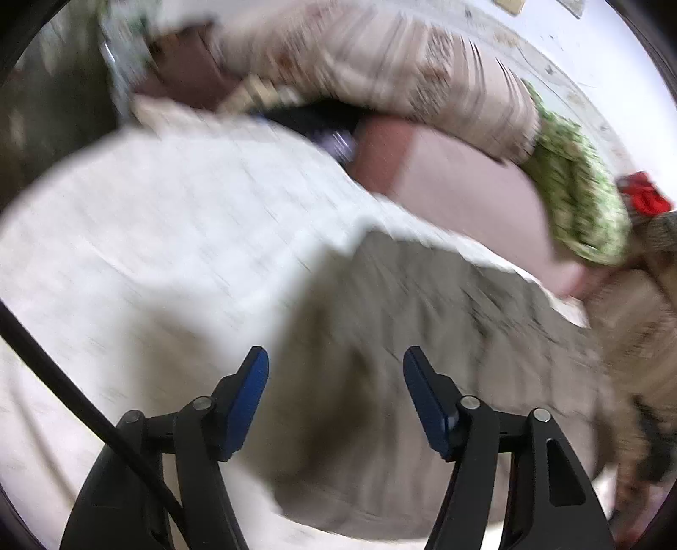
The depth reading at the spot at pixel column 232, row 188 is 35.9 cm.
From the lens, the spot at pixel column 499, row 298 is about 24.1 cm away.
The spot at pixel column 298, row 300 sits 28.2 cm from the camera.
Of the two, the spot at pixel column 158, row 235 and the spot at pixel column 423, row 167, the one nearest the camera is the spot at pixel column 158, row 235.
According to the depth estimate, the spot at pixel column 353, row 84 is 40.0 cm from the camera.
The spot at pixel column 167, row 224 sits 28.3 cm from the camera.
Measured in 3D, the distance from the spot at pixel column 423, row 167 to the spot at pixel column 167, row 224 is 47.3 cm.
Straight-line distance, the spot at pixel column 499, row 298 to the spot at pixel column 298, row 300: 22.1 cm.
